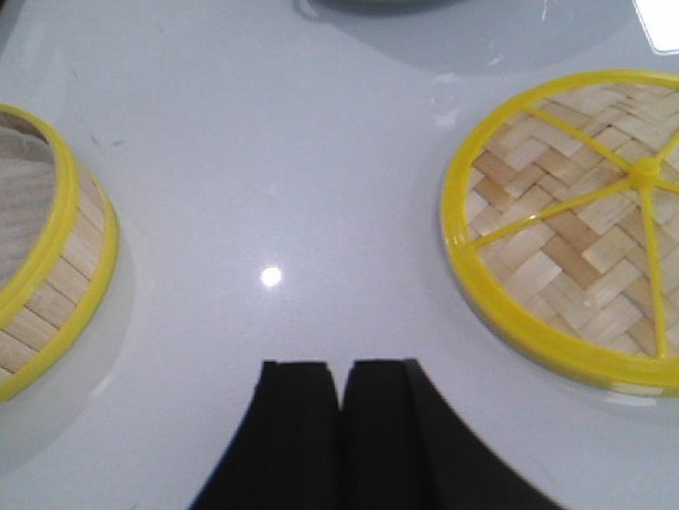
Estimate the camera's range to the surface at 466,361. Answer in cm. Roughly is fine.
35cm
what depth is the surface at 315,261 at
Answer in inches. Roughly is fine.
16in
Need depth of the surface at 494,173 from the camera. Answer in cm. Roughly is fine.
38cm
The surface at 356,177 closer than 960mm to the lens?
yes
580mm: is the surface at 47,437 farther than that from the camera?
no
